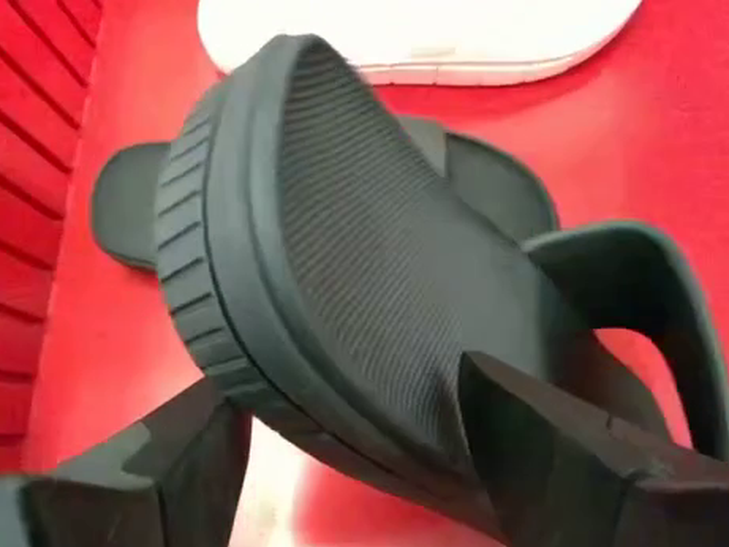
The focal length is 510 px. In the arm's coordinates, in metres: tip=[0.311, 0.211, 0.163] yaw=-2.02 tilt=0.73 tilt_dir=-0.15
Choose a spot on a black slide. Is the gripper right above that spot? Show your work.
Black slide: pixel (321, 353)
Spot straight below the gripper: (361, 379)
Gap right in the picture ≈ 0.000 m
Gap up in the picture ≈ -0.001 m
Picture right, in the arm's axes = (cos(yaw), sin(yaw)) = (cos(-2.02), sin(-2.02)) = (-0.434, -0.901)
Picture up, in the arm's axes = (-sin(yaw), cos(yaw)) = (0.901, -0.434)
Move = gap right · picture right + gap up · picture up = 0.000 · (-0.434, -0.901) + (-0.001) · (0.901, -0.434) = (-0.001, 0.000) m
Target = tip + move = (0.311, 0.211) + (-0.001, 0.000) = (0.310, 0.211) m
Distance to move = √((-0.001)² + 0.000²) = 0.001 m
Lined up (within 0.02 m)? 0.001 < 0.02, so yes
